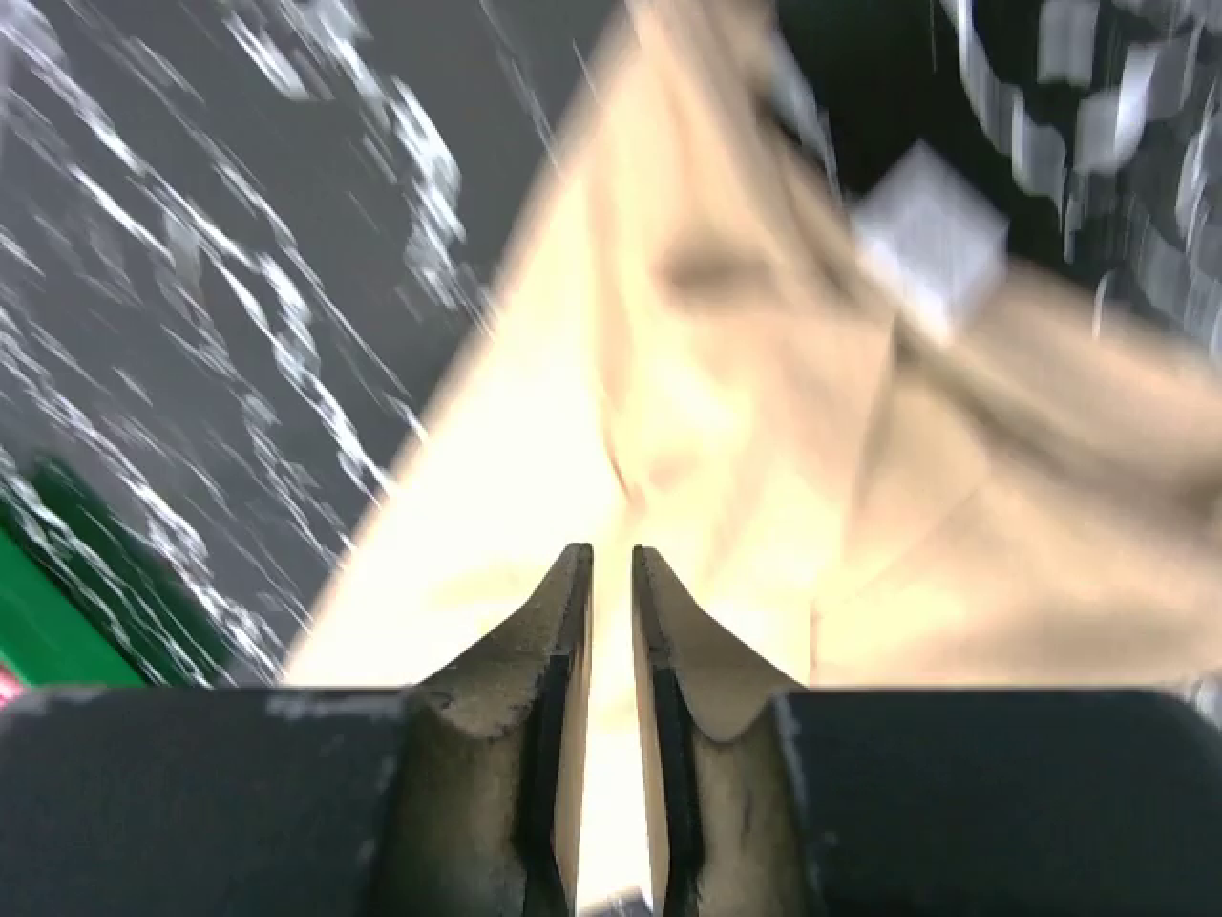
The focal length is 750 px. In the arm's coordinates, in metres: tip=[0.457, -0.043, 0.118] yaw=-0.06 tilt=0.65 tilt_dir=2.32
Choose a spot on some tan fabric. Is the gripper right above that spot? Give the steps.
Tan fabric: pixel (631, 423)
Spot straight below the gripper: (754, 422)
Error right in the image ≈ -0.046 m
Error up in the image ≈ -0.013 m
Image right, in the arm's axes = (cos(yaw), sin(yaw)) = (cos(-0.06), sin(-0.06)) = (0.998, -0.060)
Image up, in the arm's axes = (-sin(yaw), cos(yaw)) = (0.060, 0.998)
Move = error right * image right + error up * image up = -0.046 * (0.998, -0.060) + (-0.013) * (0.060, 0.998) = (-0.047, -0.010) m
Goal = tip + move = (0.457, -0.043) + (-0.047, -0.010) = (0.410, -0.053) m
Length of the move = sqrt((-0.047)^2 + (-0.010)^2) = 0.048 m
Lined up (within 0.02 m)? 0.048 >= 0.02, so no
